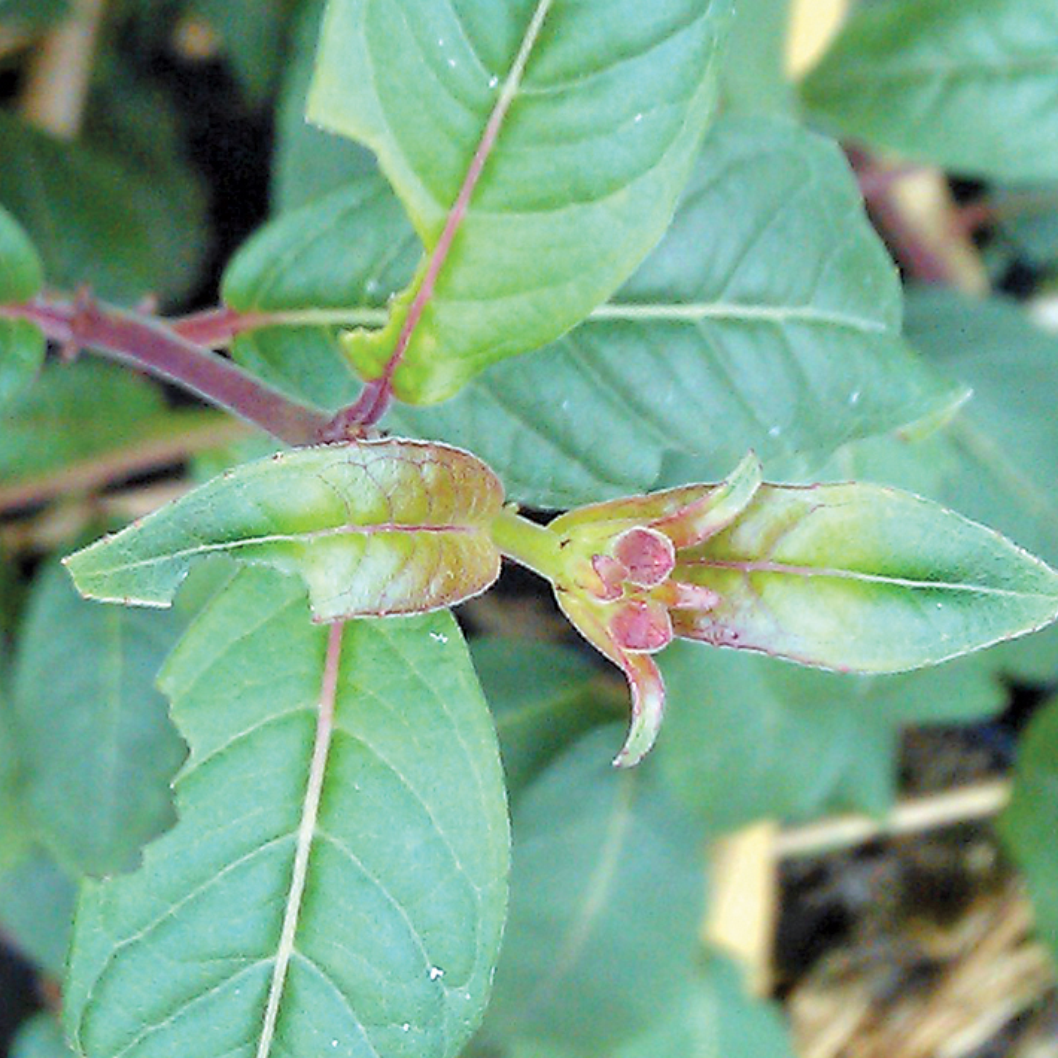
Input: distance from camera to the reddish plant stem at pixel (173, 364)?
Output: Around 0.147 meters.
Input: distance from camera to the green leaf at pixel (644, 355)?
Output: Around 0.151 meters.
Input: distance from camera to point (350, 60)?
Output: Around 0.128 meters.
